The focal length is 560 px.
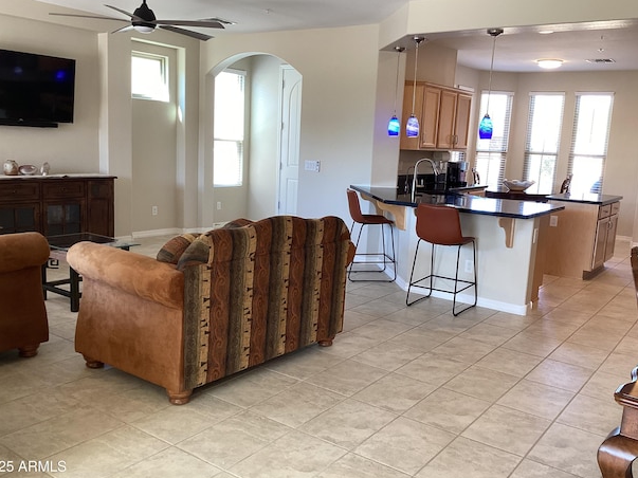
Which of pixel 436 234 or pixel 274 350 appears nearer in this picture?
pixel 274 350

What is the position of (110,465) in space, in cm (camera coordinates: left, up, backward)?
(90, -99, -246)

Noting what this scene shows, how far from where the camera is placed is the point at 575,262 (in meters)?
6.58

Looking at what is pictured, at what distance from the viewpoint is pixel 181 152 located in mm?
8222

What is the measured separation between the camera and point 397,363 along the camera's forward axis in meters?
3.78

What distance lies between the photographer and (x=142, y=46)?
25.0 feet

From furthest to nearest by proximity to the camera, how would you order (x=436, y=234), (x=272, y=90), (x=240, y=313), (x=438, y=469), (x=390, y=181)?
1. (x=272, y=90)
2. (x=390, y=181)
3. (x=436, y=234)
4. (x=240, y=313)
5. (x=438, y=469)

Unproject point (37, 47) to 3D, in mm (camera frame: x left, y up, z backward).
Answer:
(3203, 2186, -6417)

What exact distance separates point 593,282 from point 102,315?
5414 mm

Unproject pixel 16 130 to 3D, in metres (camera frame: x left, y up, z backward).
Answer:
(3.42, 1.23, -6.38)

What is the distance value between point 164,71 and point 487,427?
682 cm

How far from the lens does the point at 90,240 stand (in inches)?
198

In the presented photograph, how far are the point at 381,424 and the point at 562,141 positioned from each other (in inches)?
334

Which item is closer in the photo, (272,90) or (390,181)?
(390,181)

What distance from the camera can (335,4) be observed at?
225 inches

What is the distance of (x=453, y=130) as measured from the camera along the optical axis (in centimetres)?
780

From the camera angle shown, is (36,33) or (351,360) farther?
(36,33)

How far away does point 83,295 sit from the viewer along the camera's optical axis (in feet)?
11.2

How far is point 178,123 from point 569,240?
549cm

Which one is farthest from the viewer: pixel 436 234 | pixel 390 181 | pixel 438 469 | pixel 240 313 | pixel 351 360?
pixel 390 181

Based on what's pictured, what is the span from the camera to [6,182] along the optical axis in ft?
19.4

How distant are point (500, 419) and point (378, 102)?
4.42 metres

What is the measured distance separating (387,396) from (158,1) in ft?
16.1
